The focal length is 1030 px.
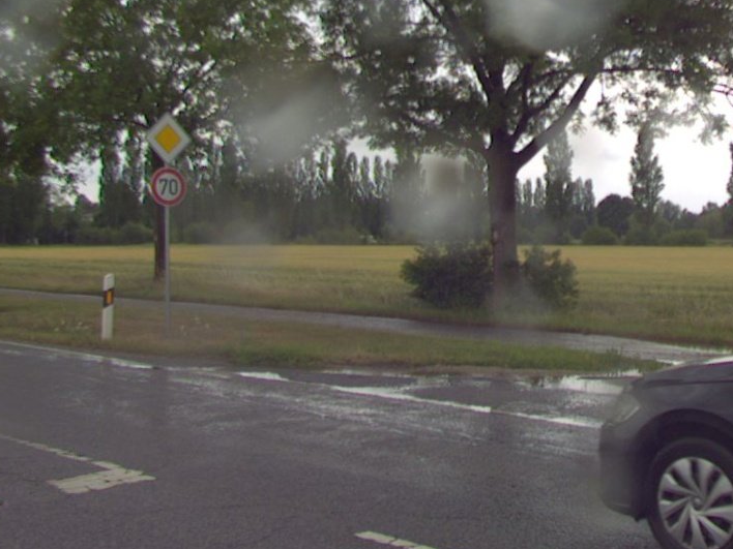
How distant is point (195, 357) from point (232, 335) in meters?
3.42

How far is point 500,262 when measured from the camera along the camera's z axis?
21.4 meters

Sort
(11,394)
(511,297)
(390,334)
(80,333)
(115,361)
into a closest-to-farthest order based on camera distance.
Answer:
(11,394)
(115,361)
(390,334)
(80,333)
(511,297)

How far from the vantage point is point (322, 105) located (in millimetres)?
24680

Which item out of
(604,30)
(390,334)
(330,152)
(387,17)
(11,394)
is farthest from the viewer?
(330,152)

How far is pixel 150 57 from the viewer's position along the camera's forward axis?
30420 millimetres

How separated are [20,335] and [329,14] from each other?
8469mm

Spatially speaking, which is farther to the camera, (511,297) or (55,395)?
(511,297)

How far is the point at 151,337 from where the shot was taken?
17661mm

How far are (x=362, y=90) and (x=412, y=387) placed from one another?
15.0 m

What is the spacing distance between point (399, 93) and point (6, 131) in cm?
1479

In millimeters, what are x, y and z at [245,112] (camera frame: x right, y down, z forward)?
(-3428, -4618, 30843)

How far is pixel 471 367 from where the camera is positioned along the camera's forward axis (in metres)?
12.9

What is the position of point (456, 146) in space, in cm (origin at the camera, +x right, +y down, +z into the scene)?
(190, -261, 2146)

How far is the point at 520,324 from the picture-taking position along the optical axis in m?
19.0

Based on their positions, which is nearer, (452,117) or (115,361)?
(115,361)

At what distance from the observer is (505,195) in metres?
21.3

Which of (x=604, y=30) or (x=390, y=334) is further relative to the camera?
(x=390, y=334)

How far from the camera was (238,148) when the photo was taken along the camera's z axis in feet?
102

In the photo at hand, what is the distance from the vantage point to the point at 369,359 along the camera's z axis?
13.5m

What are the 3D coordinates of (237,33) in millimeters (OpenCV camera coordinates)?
(-3554, -6649, 29838)

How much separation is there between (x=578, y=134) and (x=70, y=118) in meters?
13.6

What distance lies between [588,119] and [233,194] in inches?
443
